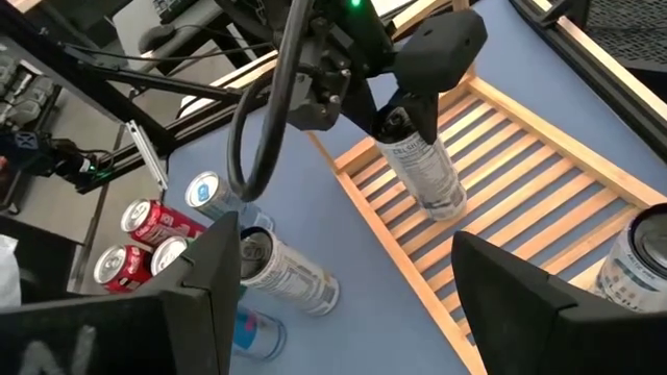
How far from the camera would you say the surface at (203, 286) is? Approximately 2.6 inches
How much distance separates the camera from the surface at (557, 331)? Approximately 2.4 inches
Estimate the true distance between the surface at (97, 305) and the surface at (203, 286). Approximately 1.0 inches
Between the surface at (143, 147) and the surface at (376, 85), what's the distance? Approximately 18.9 inches
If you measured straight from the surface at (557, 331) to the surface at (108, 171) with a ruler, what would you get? Approximately 36.7 inches
